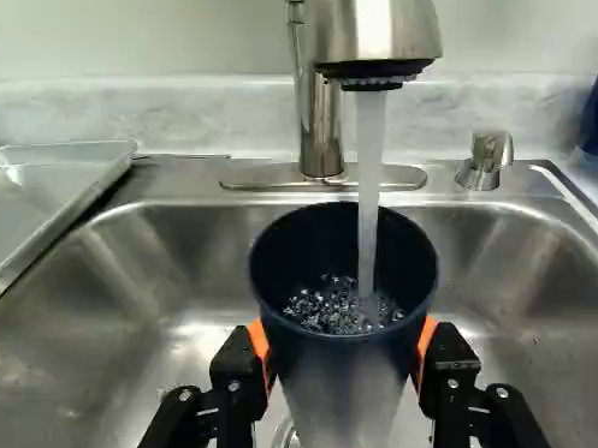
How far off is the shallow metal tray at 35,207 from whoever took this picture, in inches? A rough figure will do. 15 in
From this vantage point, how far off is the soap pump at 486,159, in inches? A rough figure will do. 12 in
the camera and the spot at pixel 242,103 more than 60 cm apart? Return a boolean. False
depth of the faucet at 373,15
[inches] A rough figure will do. 4 in
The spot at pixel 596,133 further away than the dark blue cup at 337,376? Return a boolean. True
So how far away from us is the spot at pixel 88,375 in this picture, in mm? 327 mm
